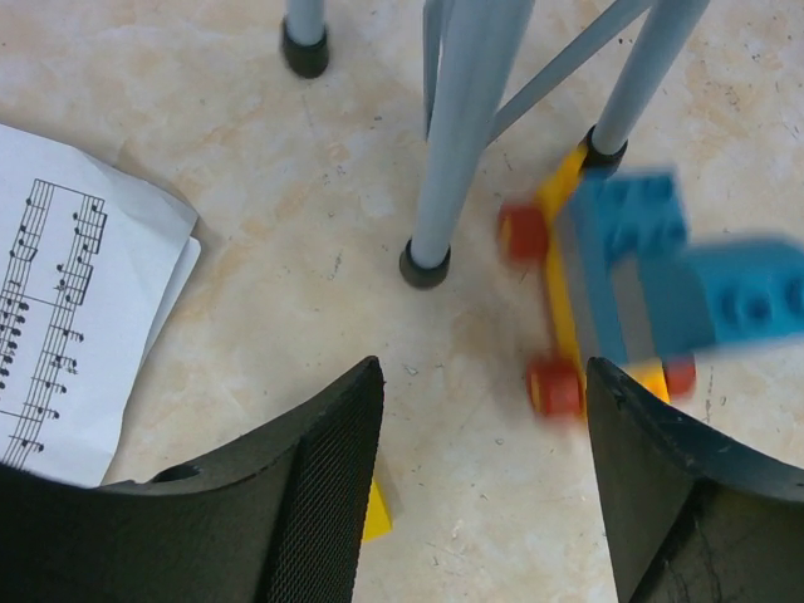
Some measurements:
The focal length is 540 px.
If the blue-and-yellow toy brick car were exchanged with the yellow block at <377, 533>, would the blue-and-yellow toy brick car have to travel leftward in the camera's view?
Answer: yes
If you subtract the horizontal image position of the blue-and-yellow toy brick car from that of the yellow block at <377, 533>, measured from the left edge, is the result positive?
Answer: no
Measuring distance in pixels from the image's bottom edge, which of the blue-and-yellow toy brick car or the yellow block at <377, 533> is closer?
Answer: the yellow block
